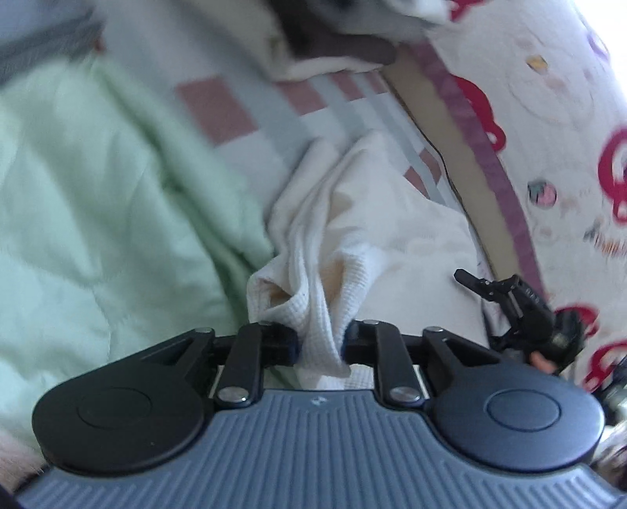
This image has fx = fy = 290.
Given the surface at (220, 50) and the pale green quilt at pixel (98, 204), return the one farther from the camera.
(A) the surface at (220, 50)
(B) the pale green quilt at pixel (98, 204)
A
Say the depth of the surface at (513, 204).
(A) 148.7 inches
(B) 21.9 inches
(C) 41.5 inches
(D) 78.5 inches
B
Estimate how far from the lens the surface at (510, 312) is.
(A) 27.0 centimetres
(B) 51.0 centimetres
A
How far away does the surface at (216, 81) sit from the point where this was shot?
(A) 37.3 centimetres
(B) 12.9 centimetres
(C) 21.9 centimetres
C
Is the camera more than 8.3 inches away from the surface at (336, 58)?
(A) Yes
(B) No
A
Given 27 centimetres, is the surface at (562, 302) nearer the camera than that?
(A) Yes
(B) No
B
